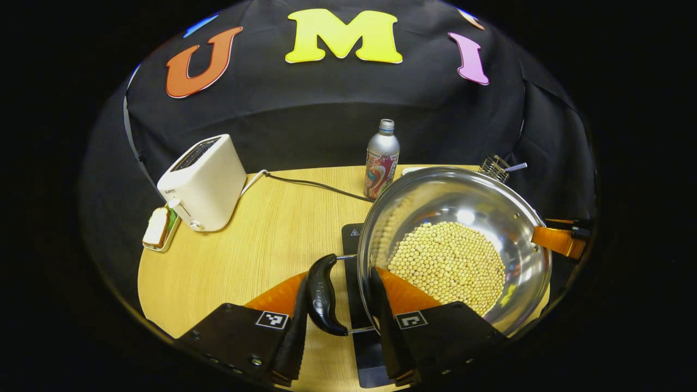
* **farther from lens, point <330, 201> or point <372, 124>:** point <372, 124>
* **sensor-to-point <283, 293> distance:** 10 cm
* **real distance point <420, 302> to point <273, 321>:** 9 cm
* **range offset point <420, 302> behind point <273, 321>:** 2 cm
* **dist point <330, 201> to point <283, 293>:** 28 cm
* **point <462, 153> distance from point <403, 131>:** 25 cm
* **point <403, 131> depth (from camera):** 51 cm
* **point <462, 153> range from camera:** 53 cm
